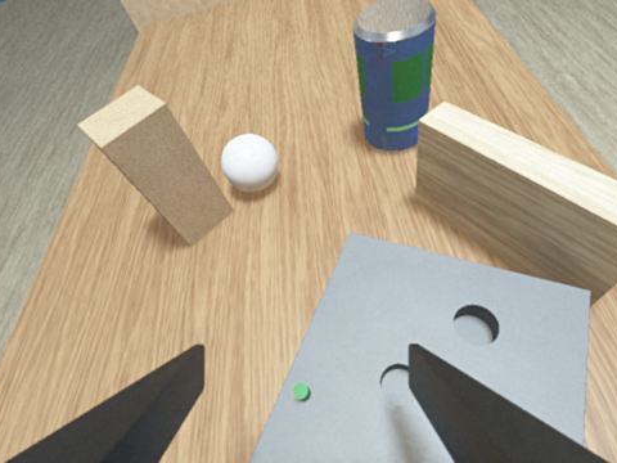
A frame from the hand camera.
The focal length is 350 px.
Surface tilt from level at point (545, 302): 0°
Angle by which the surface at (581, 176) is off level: 0°
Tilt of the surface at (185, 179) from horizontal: 90°
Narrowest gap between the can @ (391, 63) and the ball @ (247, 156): 10 centimeters
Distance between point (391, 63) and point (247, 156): 15 centimeters
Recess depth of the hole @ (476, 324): 2 centimeters
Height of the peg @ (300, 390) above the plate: 1 centimeter
